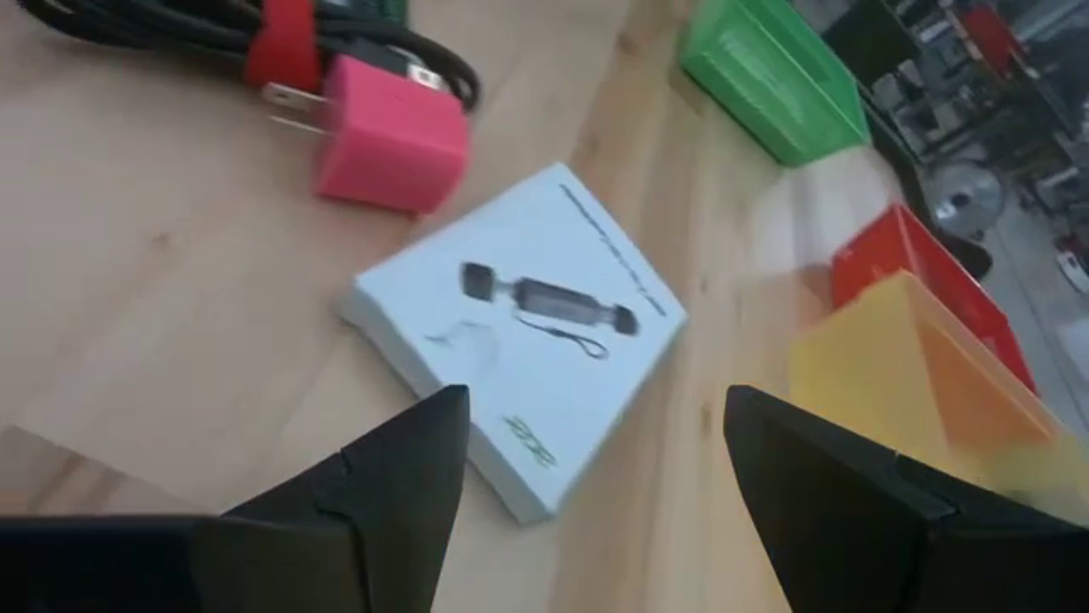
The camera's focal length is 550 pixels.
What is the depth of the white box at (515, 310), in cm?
17.8
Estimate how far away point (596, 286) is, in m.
0.207
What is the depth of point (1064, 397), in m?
3.726
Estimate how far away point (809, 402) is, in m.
0.273
